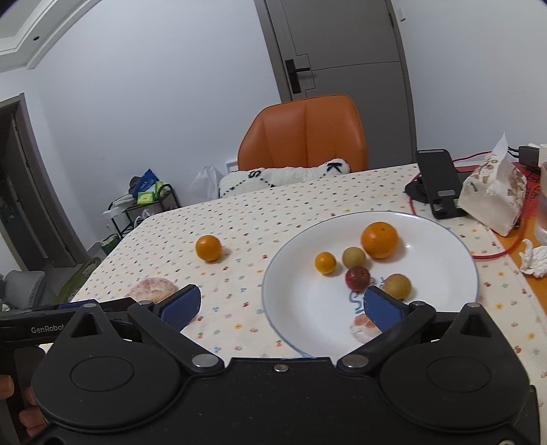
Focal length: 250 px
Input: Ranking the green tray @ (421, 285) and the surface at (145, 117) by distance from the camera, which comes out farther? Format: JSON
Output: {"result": null}
Input: Give a pixel on a red fruit, and its distance along the optical axis in centimeters. Format: JSON
Output: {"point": [357, 278], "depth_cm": 23.4}
Input: Identify the one closer to the camera: the surface at (288, 133) or the surface at (483, 284). Format: JSON
Output: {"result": "surface at (483, 284)"}
Input: From this vantage point, how far off is the surface at (273, 335)? (in centimeters) Format: JSON
Output: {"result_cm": 23.0}
Input: Locate a stand with one point. Format: JSON
Output: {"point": [439, 183]}
